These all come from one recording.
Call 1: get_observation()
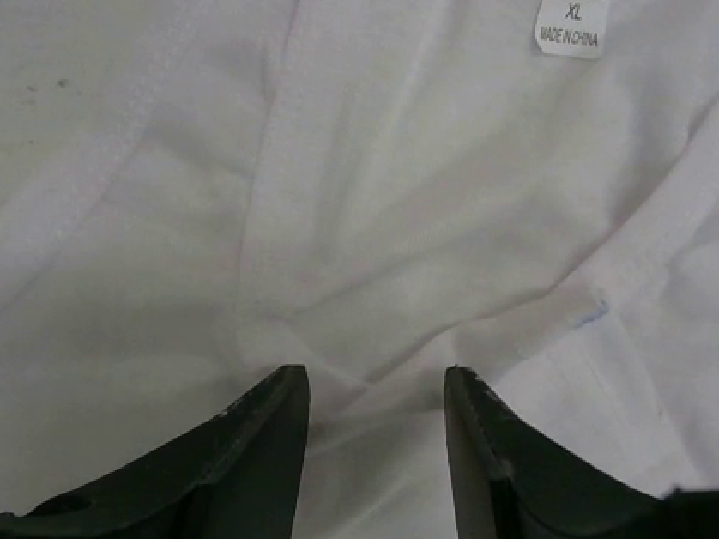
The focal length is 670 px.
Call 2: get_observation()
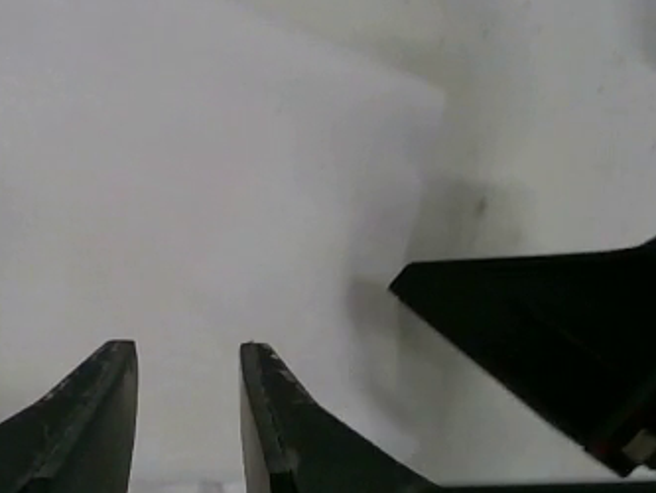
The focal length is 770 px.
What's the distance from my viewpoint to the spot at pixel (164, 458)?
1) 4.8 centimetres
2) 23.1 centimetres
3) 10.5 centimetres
2) 23.1 centimetres
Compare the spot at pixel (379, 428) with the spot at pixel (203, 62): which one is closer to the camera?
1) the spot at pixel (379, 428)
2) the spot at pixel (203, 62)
2) the spot at pixel (203, 62)
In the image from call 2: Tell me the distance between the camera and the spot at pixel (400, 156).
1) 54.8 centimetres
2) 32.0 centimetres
2) 32.0 centimetres
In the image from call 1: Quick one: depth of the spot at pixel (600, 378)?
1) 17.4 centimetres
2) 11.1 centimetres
1) 17.4 centimetres
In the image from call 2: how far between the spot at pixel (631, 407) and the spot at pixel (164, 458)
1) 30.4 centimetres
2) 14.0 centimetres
2) 14.0 centimetres
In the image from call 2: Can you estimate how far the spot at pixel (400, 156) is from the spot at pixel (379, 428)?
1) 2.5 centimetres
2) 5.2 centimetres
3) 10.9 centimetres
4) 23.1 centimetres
3) 10.9 centimetres
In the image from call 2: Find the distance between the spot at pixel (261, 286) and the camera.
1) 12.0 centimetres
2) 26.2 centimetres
2) 26.2 centimetres
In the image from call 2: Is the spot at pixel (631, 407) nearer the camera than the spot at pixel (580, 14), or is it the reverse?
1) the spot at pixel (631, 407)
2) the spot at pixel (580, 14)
1) the spot at pixel (631, 407)
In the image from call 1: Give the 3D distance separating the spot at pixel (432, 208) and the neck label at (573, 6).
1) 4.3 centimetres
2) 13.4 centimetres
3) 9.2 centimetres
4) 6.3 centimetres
4) 6.3 centimetres
